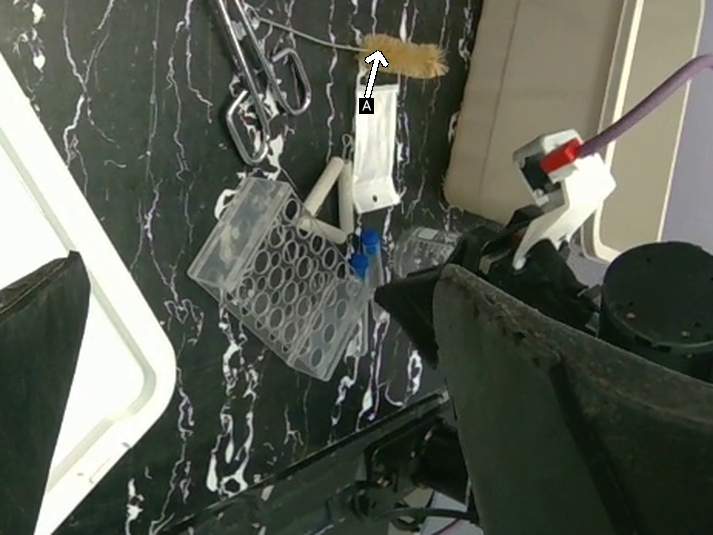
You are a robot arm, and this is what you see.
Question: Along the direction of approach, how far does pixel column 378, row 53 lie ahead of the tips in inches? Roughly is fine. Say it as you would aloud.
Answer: Twelve inches

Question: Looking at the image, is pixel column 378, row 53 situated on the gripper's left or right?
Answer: Right

